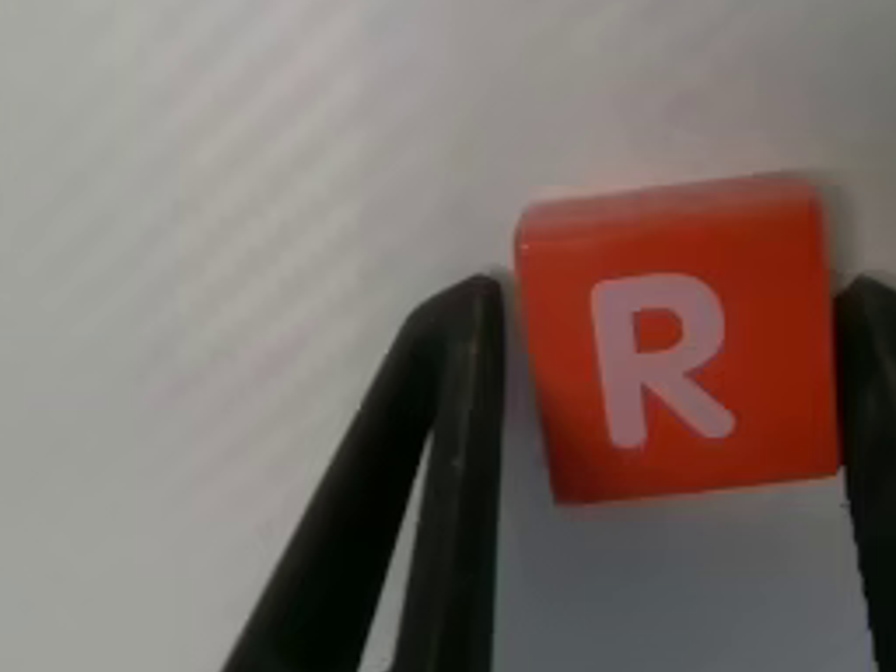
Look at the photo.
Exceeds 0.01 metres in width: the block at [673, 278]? yes
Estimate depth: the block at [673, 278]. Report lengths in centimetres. 10.8 centimetres.
